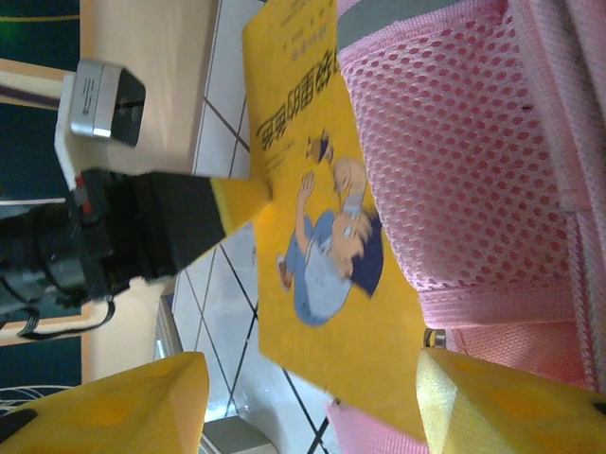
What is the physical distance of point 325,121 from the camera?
0.176 m

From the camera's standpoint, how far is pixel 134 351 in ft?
2.102

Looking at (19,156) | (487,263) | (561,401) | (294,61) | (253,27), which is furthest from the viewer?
(19,156)

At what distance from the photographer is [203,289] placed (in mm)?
397

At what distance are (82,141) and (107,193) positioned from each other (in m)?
0.043

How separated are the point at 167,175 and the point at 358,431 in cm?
16.1

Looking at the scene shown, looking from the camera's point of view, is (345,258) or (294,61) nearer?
(345,258)

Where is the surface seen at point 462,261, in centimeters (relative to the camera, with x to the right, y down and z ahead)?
(3.9, 0.8, 9.2)

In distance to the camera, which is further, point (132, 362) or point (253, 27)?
point (132, 362)

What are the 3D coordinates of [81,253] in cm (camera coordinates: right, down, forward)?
(-10.9, 1.1, 18.3)

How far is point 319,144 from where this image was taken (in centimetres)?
18.0

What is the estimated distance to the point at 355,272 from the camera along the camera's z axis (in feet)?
0.522

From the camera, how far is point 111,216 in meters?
0.188

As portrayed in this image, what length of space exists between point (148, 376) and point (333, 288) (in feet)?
0.352

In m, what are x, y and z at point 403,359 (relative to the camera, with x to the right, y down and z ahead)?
(0.036, 0.046, 0.134)

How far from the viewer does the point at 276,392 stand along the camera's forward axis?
0.255m

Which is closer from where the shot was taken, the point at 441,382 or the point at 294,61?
the point at 441,382

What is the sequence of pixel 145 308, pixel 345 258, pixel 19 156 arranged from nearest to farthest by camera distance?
pixel 345 258 < pixel 19 156 < pixel 145 308

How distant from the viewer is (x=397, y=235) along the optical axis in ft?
0.332

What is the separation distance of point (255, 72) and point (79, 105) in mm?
104

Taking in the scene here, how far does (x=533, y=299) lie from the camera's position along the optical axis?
84mm

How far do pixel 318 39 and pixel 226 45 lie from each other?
173mm
